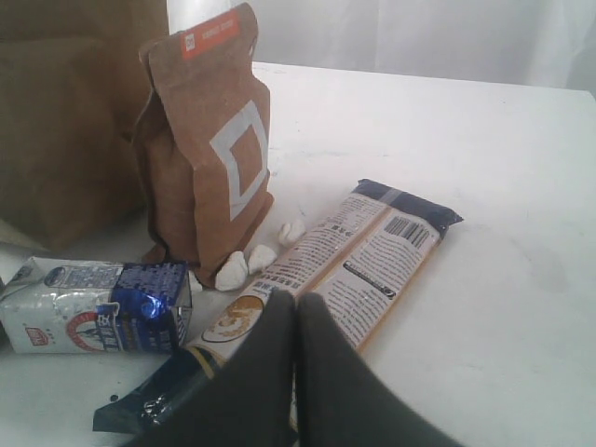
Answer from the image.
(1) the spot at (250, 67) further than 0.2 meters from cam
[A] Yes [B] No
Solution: A
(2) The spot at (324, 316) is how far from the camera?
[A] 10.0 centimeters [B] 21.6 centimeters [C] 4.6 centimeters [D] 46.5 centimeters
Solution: A
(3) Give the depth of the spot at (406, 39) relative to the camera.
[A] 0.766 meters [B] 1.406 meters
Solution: A
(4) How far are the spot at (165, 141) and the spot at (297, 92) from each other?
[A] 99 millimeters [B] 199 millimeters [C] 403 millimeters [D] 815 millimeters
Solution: C
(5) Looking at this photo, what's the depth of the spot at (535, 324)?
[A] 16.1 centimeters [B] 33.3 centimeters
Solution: B
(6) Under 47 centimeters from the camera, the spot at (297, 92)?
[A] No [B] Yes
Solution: A
